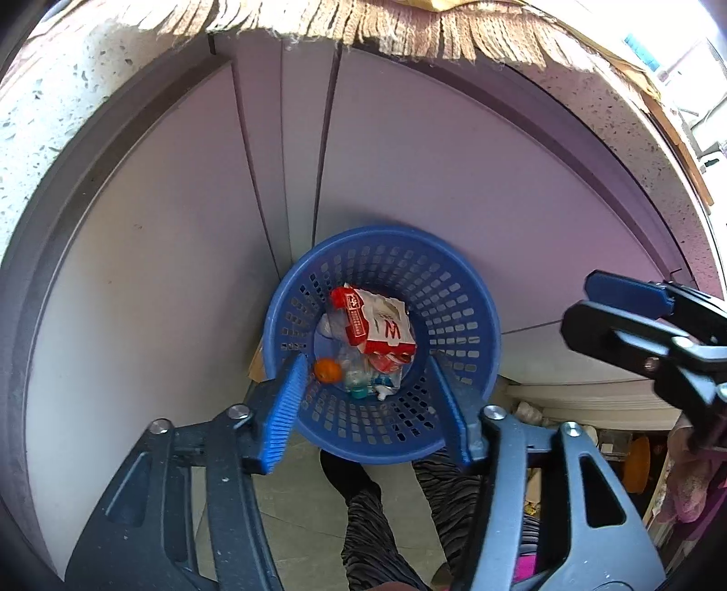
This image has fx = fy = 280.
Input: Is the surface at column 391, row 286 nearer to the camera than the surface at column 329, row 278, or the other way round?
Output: The surface at column 329, row 278 is closer.
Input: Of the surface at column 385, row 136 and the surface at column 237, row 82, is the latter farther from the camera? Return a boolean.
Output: false
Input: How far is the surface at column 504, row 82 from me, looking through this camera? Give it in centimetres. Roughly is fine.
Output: I'd estimate 11 cm.
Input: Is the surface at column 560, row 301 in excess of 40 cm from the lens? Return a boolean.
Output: false
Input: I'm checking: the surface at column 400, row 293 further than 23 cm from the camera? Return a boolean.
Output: true
